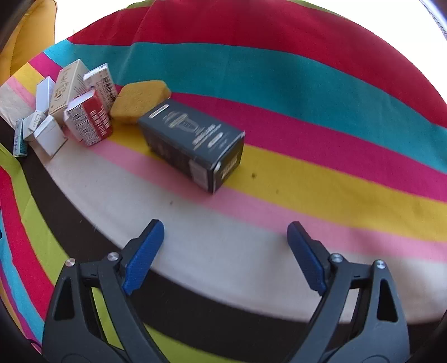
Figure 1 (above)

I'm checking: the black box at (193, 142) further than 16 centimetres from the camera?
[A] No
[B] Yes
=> [A] No
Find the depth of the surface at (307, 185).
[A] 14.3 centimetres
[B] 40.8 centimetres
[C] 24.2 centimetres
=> [A] 14.3 centimetres
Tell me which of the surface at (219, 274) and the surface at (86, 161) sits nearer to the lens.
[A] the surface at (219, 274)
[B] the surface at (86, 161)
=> [A] the surface at (219, 274)
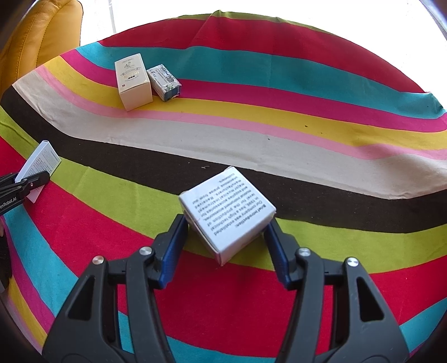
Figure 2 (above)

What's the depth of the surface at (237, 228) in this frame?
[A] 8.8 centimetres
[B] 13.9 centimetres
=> [A] 8.8 centimetres
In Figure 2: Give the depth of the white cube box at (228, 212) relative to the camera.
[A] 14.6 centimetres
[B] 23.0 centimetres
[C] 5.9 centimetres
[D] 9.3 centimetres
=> [D] 9.3 centimetres
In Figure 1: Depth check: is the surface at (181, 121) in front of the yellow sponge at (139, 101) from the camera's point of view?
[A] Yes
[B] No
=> [A] Yes
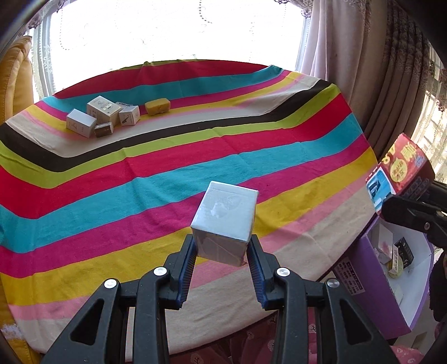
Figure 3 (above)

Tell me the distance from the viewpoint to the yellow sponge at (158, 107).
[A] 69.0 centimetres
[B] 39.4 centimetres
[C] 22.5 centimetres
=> [B] 39.4 centimetres
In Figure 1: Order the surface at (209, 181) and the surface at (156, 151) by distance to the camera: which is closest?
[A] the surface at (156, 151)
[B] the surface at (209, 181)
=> [B] the surface at (209, 181)
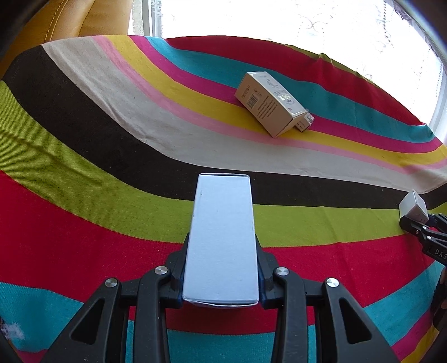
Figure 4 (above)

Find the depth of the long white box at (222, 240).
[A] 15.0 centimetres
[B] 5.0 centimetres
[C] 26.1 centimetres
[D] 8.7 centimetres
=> [D] 8.7 centimetres
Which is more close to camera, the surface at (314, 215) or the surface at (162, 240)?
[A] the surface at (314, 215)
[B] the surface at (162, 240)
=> [B] the surface at (162, 240)
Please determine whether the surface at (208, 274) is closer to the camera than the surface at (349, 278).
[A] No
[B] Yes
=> [B] Yes
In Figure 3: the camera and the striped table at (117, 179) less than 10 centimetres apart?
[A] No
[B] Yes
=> [A] No
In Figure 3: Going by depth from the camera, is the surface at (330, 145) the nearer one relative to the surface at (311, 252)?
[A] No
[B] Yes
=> [A] No
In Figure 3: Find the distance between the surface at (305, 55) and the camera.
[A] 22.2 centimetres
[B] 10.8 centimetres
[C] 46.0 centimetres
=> [C] 46.0 centimetres
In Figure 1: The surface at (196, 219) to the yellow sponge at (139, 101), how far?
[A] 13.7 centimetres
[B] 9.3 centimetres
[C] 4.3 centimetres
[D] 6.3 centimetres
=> [A] 13.7 centimetres
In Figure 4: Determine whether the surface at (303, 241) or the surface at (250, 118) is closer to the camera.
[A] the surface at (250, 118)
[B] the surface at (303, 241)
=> [B] the surface at (303, 241)
